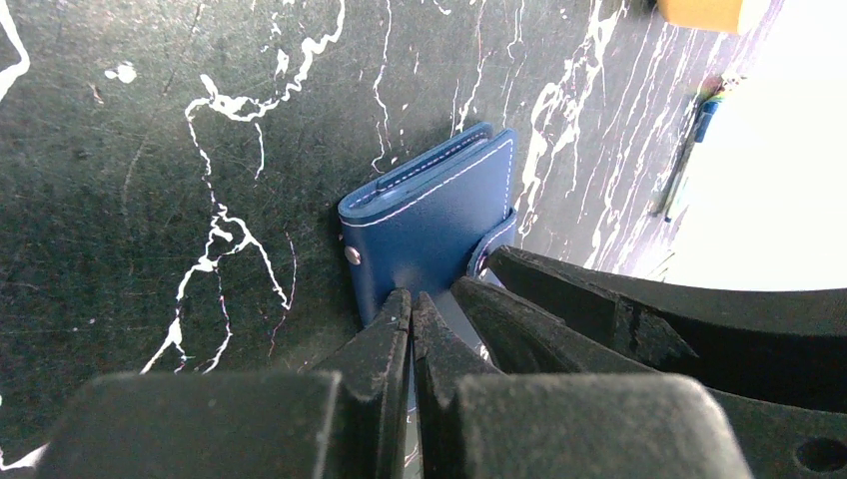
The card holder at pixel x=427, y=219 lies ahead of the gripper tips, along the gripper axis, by 0.5 in.
